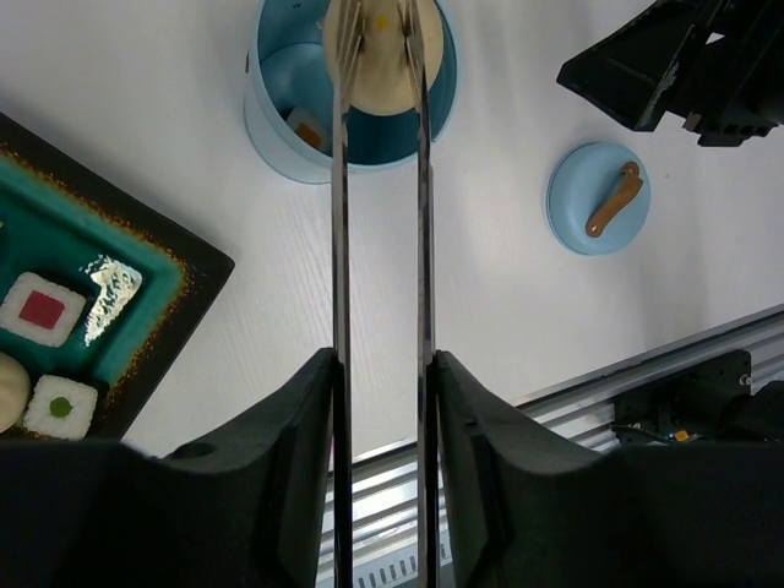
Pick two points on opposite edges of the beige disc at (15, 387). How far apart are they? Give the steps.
Actual span ≈ 4.2 cm
Edges: (15, 360), (15, 423)
Apparent span = 423 - 360 = 63 px
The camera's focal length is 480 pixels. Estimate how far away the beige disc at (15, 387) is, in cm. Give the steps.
Depth = focal length · actual span / apparent span = 480 · 4.2 / 63 = 32.0 cm
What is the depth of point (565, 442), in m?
0.077
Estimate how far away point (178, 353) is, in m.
0.353
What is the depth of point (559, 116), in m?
0.444
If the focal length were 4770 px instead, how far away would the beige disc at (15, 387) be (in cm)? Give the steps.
Depth = focal length · actual span / apparent span = 4770 · 4.2 / 63 = 318.0 cm
